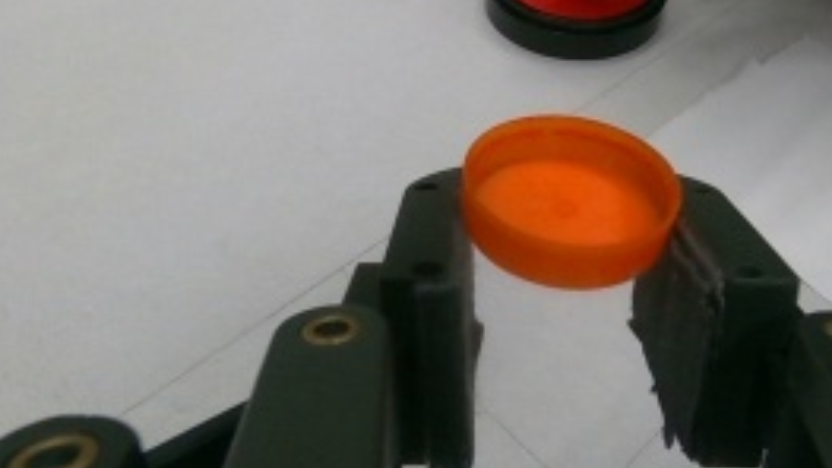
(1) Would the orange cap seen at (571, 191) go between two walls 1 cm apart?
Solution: Nope.
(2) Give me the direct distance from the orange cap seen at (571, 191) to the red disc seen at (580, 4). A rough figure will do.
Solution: 16 cm.
